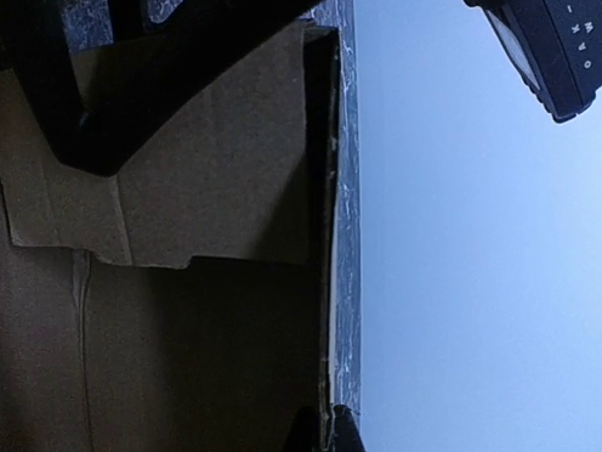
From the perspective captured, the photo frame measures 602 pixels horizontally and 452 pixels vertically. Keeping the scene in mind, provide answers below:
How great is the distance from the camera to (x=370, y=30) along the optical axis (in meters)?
0.63

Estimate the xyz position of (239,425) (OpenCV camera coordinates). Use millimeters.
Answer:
(-21, 67, 128)

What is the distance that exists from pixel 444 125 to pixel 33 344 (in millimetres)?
618

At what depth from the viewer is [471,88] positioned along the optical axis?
59.4cm

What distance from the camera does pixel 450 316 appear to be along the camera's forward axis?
2.059 feet

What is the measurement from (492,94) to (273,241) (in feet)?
2.01

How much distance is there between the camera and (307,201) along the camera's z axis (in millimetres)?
95

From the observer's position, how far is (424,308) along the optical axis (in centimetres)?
64.0

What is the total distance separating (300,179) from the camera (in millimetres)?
92

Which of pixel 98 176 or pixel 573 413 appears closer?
pixel 98 176

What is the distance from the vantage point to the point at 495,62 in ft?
1.90

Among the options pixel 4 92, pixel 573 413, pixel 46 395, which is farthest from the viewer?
pixel 573 413

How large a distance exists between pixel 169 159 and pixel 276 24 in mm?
45

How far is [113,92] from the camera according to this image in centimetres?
8.6

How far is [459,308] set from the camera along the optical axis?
623 mm

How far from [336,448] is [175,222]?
2.49 inches

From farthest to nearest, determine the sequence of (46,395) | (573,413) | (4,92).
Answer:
(573,413) > (46,395) > (4,92)

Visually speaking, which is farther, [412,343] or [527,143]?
[412,343]

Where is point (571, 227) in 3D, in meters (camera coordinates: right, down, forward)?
(0.424, 0.006, 0.560)

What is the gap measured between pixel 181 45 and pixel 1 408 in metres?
0.12

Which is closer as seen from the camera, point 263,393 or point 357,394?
point 263,393

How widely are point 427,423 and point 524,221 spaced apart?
1.247 feet

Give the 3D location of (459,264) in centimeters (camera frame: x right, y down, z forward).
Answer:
(24.8, 6.1, 61.9)
